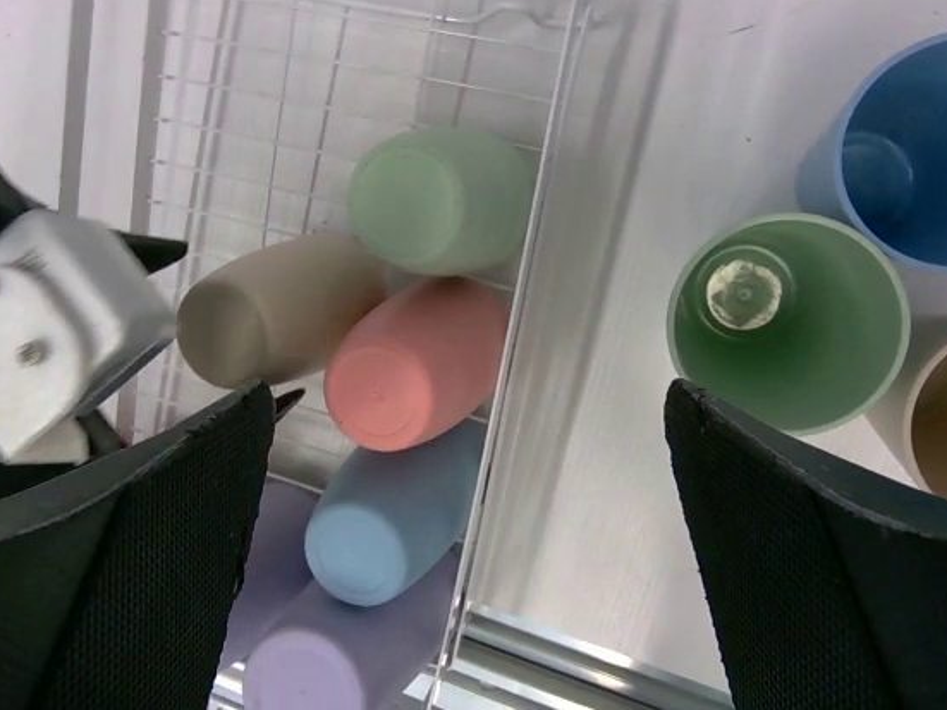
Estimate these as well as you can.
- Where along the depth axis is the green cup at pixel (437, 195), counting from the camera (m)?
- About 0.270 meters.
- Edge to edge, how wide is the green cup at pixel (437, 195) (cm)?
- About 6.2 centimeters.
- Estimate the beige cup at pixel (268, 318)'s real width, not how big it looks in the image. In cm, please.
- About 6.5 centimeters.
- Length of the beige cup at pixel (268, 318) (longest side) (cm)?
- About 10.9 centimeters.
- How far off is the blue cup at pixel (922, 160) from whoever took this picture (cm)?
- About 34.0 centimeters.
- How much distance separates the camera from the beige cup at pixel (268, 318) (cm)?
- About 29.9 centimeters.
